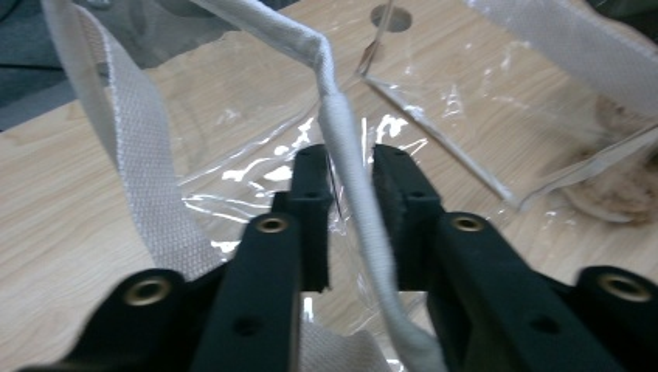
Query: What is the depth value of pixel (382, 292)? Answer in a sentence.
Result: It's 9.2 centimetres away.
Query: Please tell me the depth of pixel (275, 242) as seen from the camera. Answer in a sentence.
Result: It's about 7.4 centimetres away.
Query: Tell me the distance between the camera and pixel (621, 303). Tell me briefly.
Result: Depth: 5.8 centimetres.
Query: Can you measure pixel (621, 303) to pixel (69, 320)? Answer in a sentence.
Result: I'd say 31.3 centimetres.
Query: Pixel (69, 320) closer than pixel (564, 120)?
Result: yes
